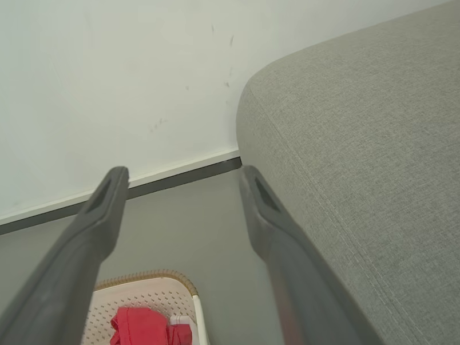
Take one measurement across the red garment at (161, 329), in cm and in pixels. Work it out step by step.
True size ≈ 13.0 cm
Edges: (114, 329), (190, 329)
Apparent size = 190 − 114 = 76 px
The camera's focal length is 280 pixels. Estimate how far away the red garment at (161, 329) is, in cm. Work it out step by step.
Depth = focal length × true size ÷ apparent size = 280 × 13.0 ÷ 76 = 47.9 cm
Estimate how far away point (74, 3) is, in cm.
51.3
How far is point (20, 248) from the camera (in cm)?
79.3
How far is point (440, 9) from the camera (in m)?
0.391
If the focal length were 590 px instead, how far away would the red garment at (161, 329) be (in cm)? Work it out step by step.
Depth = focal length × true size ÷ apparent size = 590 × 13.0 ÷ 76 = 100.9 cm
